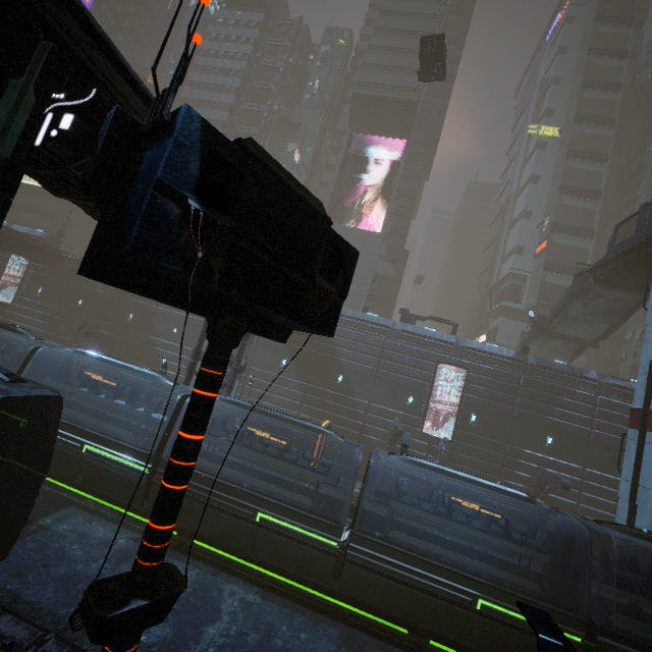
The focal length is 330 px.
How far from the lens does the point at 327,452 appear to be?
29703 mm

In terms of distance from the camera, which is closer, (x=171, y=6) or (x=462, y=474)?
(x=462, y=474)

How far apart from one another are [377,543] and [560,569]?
280 inches

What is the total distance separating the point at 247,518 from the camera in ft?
41.9

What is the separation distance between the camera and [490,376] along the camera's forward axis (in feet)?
94.2

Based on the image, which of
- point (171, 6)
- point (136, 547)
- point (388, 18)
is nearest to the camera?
point (136, 547)

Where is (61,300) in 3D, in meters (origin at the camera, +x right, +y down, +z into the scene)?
(-29.68, -2.92, 36.59)

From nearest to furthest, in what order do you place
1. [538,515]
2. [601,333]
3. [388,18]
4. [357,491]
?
[357,491]
[538,515]
[601,333]
[388,18]

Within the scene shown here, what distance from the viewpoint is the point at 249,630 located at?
34.7 ft

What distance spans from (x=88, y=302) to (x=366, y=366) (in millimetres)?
31259

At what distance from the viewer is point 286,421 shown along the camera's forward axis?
1424 cm

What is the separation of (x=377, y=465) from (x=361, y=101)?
46605 mm

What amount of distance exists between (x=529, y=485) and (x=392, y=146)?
6116cm

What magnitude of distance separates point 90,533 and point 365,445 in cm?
2105

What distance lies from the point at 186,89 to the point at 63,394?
53.5 m

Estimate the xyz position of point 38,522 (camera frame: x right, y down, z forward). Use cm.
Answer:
(-1117, 761, 1266)

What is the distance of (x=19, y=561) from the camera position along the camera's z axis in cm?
1062

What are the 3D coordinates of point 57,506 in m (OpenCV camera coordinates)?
(-11.44, 7.70, 13.89)

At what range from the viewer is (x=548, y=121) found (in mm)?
52375

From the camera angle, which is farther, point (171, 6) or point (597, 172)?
point (171, 6)

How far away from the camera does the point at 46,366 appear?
1638 cm

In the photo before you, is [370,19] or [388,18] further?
[370,19]

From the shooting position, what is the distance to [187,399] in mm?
14398
